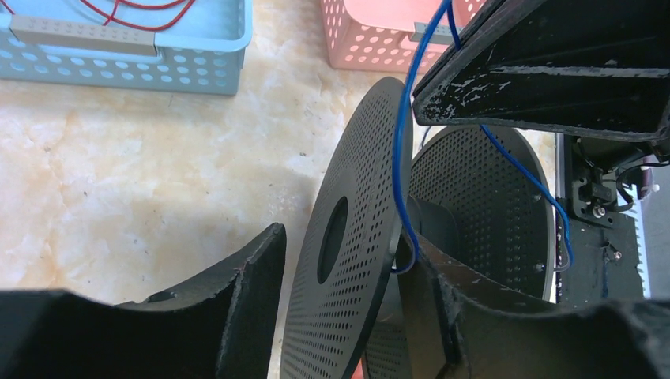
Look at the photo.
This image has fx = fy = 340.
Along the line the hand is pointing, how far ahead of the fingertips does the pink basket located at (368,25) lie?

Around 21 cm

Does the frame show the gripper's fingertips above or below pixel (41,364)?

Above

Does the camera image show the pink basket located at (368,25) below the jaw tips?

No

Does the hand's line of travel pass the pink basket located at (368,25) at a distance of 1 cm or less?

No

